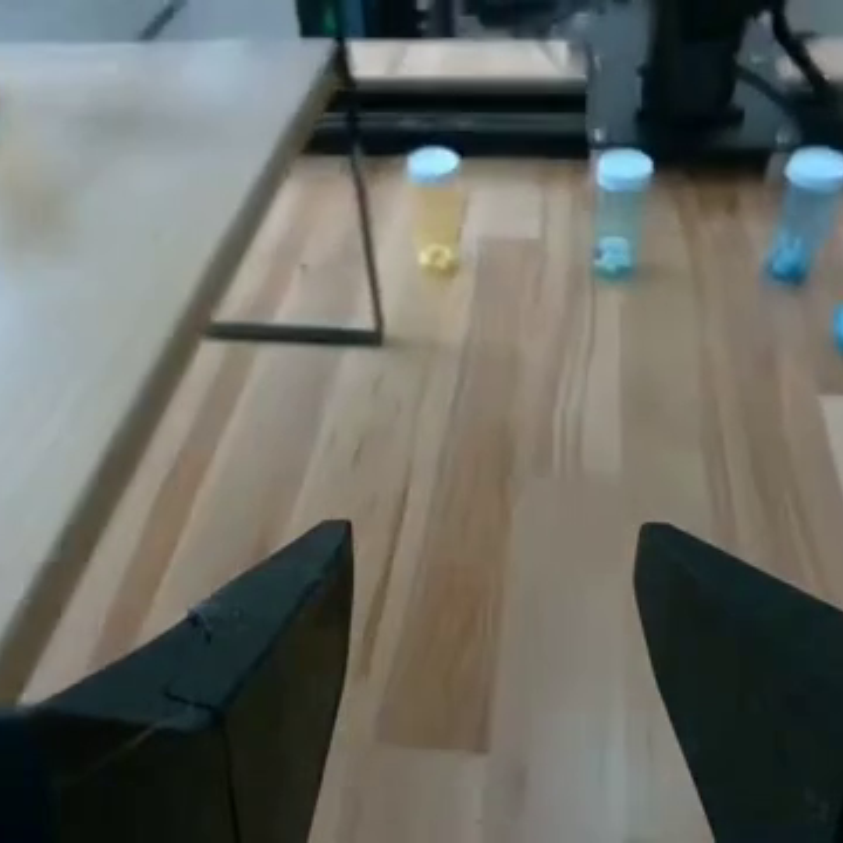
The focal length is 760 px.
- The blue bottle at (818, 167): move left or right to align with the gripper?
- left
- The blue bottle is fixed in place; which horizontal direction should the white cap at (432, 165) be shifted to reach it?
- right
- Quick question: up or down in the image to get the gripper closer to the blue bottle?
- up
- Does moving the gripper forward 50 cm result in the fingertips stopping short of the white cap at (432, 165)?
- no
